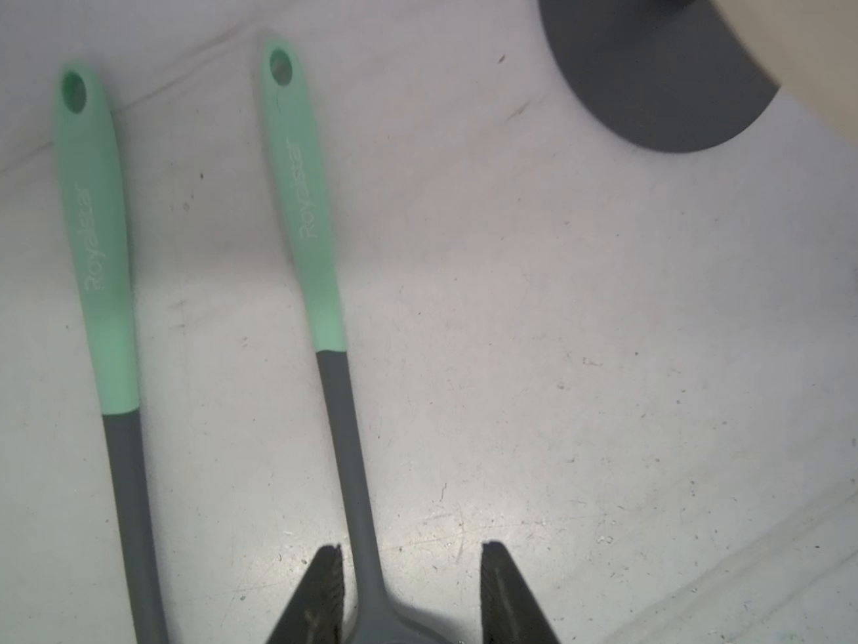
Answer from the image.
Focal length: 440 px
Prompt: What direction, left or right, puts the gripper in line with the mint green handle at (88, 157)? Return JSON.
Response: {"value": "left"}

Prompt: Suppose you drive the end effector forward by 20 centimeters. Would you still come up short of the mint green handle at (88, 157)? Return JSON.
Response: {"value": false}

Prompt: As the gripper's camera sees it, which way, up or down, to aim at the mint green handle at (88, 157)? Return JSON.
Response: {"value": "up"}

